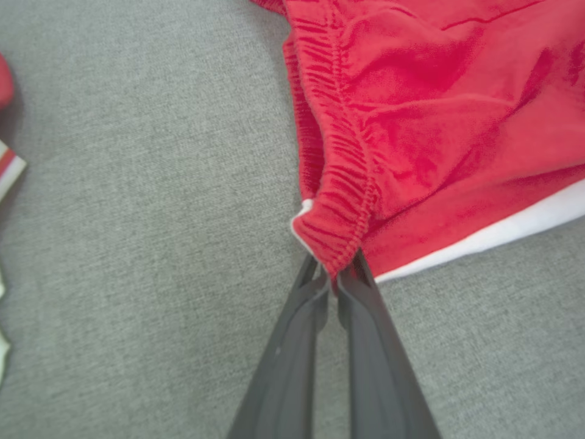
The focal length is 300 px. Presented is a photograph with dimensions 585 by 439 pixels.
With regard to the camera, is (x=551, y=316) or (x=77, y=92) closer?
(x=551, y=316)

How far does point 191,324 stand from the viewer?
0.347 feet

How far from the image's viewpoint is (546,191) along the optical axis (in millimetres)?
104

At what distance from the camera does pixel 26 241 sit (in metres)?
0.12

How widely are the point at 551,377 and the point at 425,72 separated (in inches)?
5.16

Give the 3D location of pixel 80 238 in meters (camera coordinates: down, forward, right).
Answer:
(0.007, 0.119, -0.078)

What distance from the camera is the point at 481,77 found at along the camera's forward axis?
124mm

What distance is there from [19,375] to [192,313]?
0.06 metres

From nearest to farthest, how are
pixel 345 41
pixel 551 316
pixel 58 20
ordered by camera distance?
pixel 551 316 < pixel 345 41 < pixel 58 20

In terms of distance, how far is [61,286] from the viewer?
0.371ft

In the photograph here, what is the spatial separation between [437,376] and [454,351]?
0.01m

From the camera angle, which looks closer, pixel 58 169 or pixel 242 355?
pixel 242 355

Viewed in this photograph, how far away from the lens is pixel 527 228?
0.345 ft

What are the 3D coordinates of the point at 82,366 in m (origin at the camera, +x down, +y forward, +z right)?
(0.048, 0.105, -0.068)

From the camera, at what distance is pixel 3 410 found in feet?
0.34

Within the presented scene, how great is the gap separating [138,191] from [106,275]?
1.29 inches

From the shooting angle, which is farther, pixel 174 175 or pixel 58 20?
pixel 58 20

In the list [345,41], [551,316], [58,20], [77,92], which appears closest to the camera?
[551,316]

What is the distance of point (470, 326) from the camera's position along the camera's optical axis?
3.91 inches

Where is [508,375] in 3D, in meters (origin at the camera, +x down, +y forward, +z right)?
(0.054, 0.095, 0.075)

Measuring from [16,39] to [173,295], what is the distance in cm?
18.3

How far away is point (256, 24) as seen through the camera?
6.12 inches

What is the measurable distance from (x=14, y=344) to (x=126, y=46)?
140 millimetres
